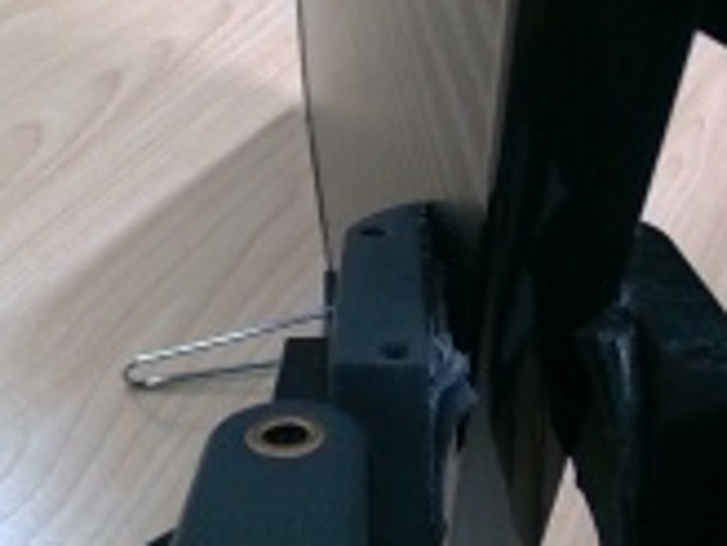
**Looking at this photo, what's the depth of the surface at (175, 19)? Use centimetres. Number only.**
45.0

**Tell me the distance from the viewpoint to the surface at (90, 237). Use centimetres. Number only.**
35.1

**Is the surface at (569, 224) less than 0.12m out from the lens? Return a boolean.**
true

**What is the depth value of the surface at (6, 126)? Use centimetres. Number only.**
37.4

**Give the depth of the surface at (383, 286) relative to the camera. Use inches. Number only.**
3.7

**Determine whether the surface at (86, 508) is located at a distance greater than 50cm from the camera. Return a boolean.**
false

